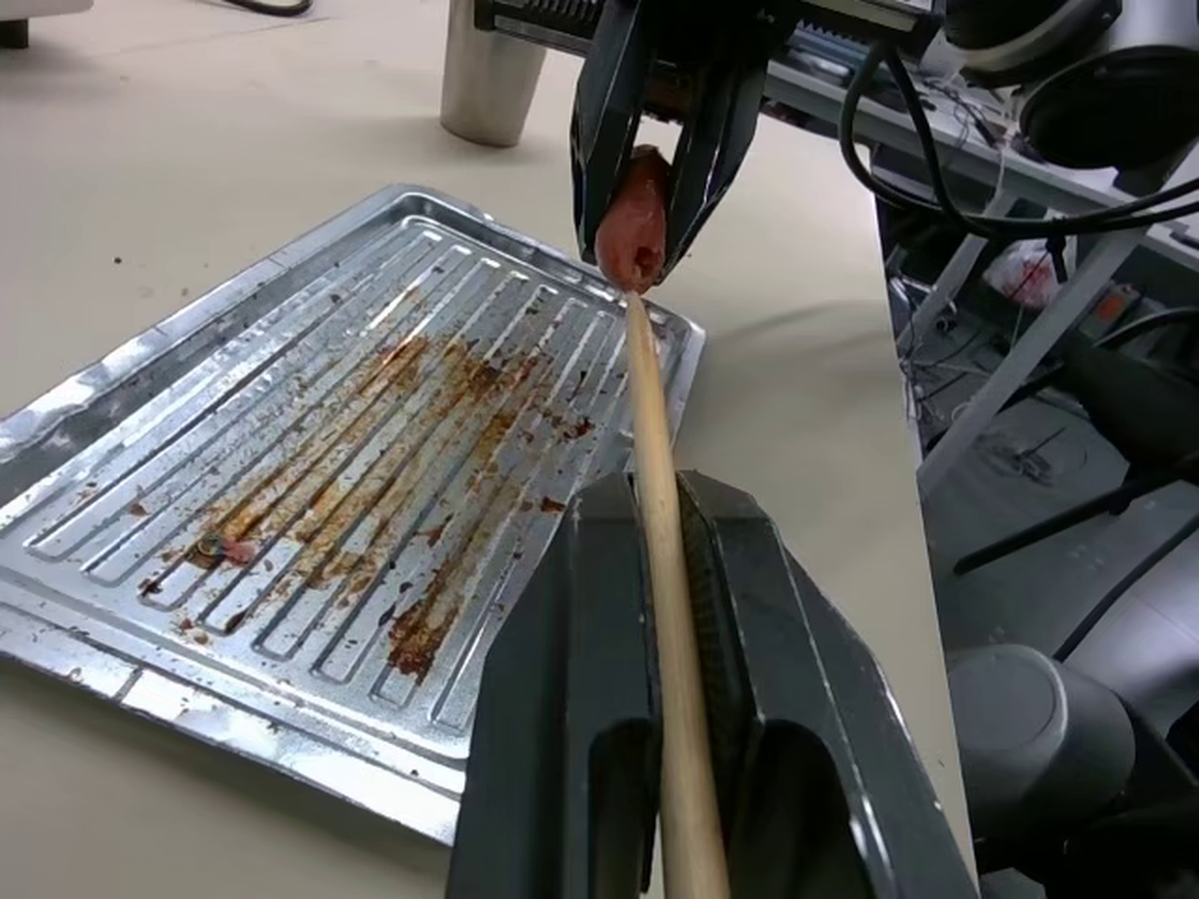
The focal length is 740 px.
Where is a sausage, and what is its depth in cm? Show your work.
Pixel: (630, 238)
Endpoints: (604, 217), (664, 219)
Apparent size = sqrt((664 - 604)^2 + (219 - 217)^2) = 60 px
True size ≈ 1.4 cm
Distance from the camera = focal length * true size / apparent size = 740 * 1.4 / 60 = 17.3 cm
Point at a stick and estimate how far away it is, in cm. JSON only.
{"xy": [694, 847], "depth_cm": 6.1}
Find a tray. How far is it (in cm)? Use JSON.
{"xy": [281, 515], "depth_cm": 17.9}
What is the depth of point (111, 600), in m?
0.149
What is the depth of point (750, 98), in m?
0.179
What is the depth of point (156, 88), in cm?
35.1
